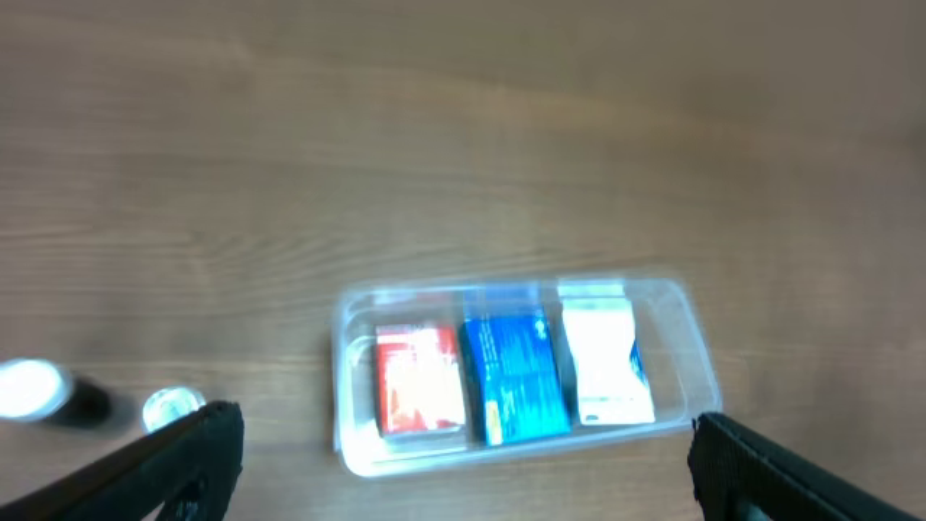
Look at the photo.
How far do I shift left or right to line up with the container at (431, 304)? Tell me briefly.
Answer:
Roughly 34 millimetres left.
depth of the white cap at (36, 384)
Answer in a sentence.
Answer:
Its depth is about 267 millimetres.
Is the target, the white cap at (36, 384), left or right of where the fingers are? Tell me briefly.
Answer:
From what I can see, left.
What is the distance between the camera and the container at (431, 304)? Answer in a sentence.
Answer:
The depth is 471 millimetres.
